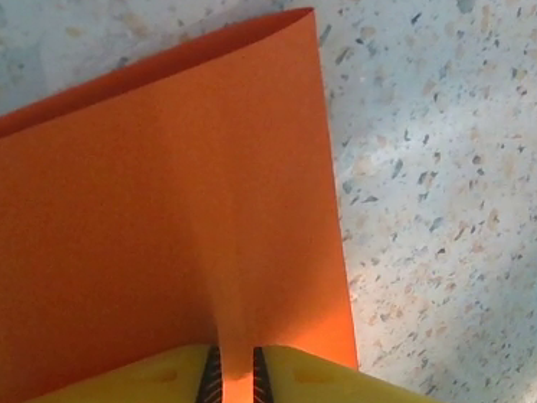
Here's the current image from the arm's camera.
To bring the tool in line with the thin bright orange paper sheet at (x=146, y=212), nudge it left.
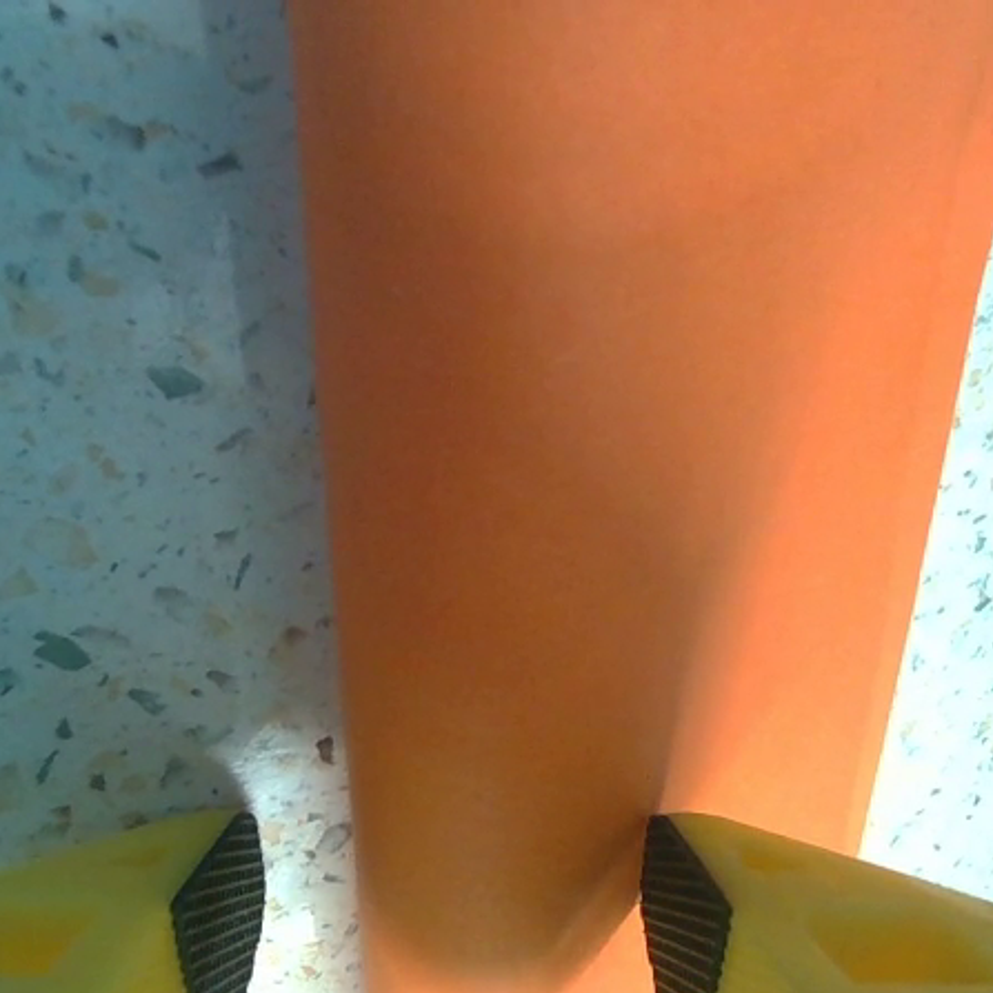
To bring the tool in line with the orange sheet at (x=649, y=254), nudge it right.
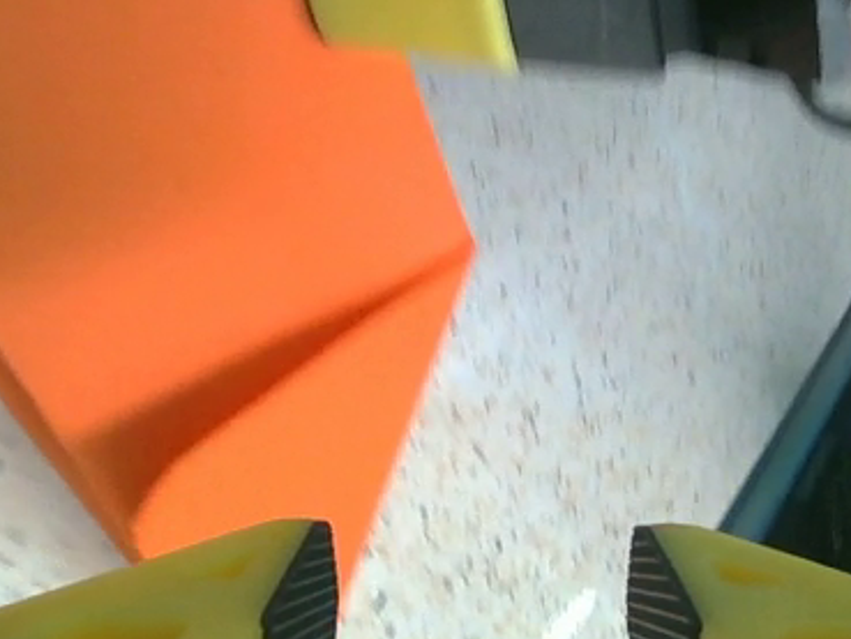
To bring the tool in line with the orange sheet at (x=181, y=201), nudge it left.
